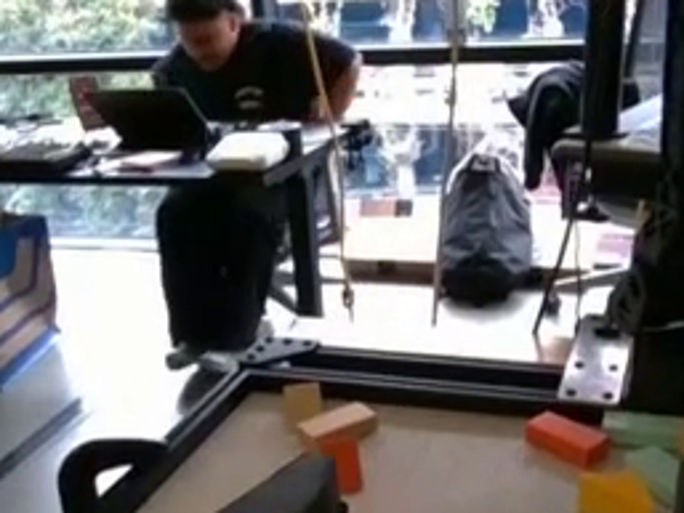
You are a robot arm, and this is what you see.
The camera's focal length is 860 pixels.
**Is the point at (254, 477) less than 100 centimetres out from the lens?**
yes

**From where this photo was taken, how far away is the point at (33, 227) in cm? Roughly is fine. Spell it out.**
three hundred twenty-seven centimetres

**Ranking the point at (520, 349) and the point at (387, 33) by distance from the camera, which comes out farther?**
the point at (387, 33)

**Which of these two is further from the camera: the point at (464, 431), the point at (129, 46)?**
the point at (129, 46)

**Range to the point at (677, 277) in cm? Roughly is fine. Spell it out.**
sixty-two centimetres

**how far between the point at (387, 33) and the point at (129, 46)
In cm, please. Roughly is fine. Spell it out.**
one hundred six centimetres

